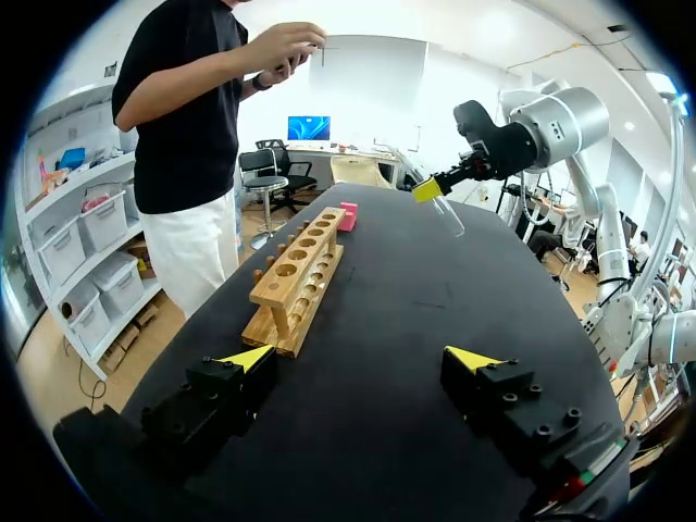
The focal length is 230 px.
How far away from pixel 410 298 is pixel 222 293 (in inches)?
11.17

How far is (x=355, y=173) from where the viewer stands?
6.890 ft

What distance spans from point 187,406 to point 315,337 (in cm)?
21.6

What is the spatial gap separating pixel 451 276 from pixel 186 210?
0.52 m

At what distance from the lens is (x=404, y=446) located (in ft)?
0.51

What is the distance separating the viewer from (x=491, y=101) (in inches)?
76.01

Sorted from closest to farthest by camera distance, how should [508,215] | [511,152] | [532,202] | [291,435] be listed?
[291,435]
[511,152]
[532,202]
[508,215]

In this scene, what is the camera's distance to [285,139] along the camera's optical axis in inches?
105.26

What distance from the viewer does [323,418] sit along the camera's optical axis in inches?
6.92

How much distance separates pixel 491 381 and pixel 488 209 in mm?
3421

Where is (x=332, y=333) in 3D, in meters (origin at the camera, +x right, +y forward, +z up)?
(-0.032, 0.268, -0.081)

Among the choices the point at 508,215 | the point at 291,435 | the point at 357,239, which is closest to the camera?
the point at 291,435

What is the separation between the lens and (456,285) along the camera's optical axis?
380mm

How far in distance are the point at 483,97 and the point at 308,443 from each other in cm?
326.3

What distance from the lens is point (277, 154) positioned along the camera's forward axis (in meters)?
2.20

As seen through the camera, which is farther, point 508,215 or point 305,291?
point 508,215

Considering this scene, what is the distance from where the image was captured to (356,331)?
0.904 ft

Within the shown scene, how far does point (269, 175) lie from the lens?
1934mm

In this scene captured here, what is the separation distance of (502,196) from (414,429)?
2.81m

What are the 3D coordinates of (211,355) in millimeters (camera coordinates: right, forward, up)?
(-168, 208, -102)

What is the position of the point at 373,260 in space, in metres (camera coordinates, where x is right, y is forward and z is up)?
(0.027, 0.421, 0.010)

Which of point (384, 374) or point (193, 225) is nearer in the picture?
point (384, 374)

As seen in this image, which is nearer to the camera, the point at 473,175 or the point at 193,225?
the point at 473,175
